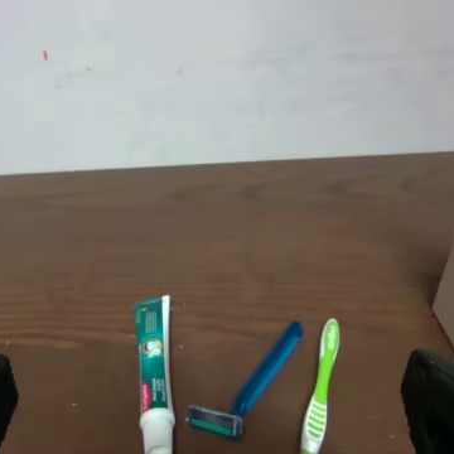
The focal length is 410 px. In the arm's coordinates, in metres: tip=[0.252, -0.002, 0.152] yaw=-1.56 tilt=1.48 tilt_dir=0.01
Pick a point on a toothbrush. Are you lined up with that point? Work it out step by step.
Toothbrush: pixel (314, 428)
Going straight down, the gripper lands: below the image
Error right in the image ≈ 0.067 m
Error up in the image ≈ 0.086 m
Image right, in the arm's axes = (cos(yaw), sin(yaw)) = (cos(-1.56), sin(-1.56)) = (0.011, -1.000)
Image up, in the arm's axes = (-sin(yaw), cos(yaw)) = (1.000, 0.011)
Move = error right × image right + error up × image up = 0.067 × (0.011, -1.000) + 0.086 × (1.000, 0.011) = (0.087, -0.066) m
New position = tip + move = (0.252, -0.002) + (0.087, -0.066) = (0.339, -0.068) m
Length of the move = √(0.087² + (-0.066)²) = 0.109 m
Lined up (within 0.02 m)? 0.109 ≥ 0.02, so no
